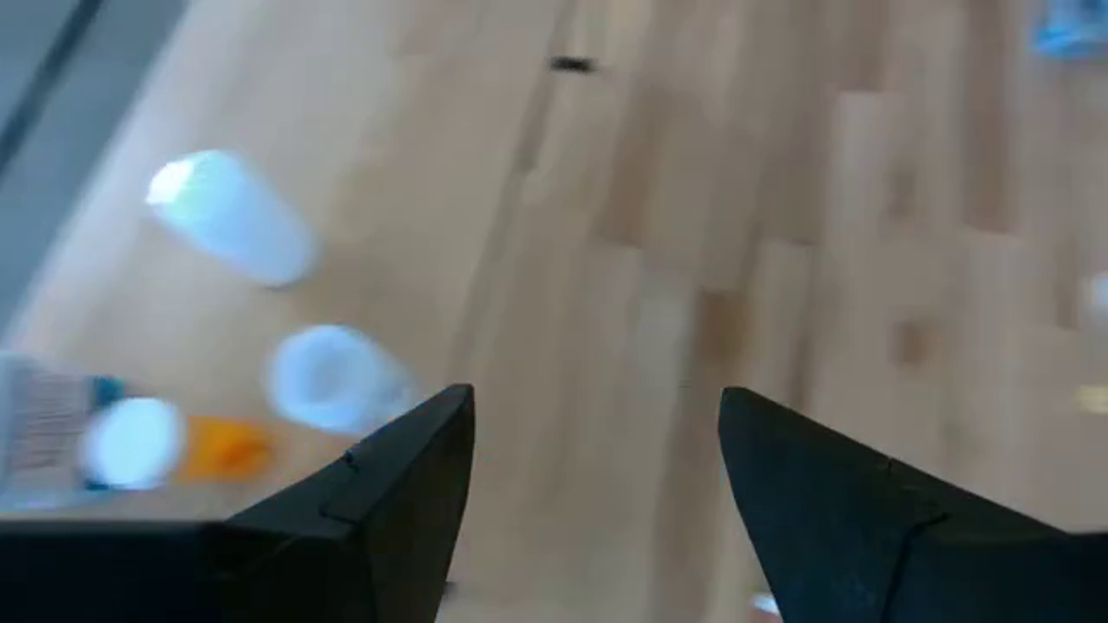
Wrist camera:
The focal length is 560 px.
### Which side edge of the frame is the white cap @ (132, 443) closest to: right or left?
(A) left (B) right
A

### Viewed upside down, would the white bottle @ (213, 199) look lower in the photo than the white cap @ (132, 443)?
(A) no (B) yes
B

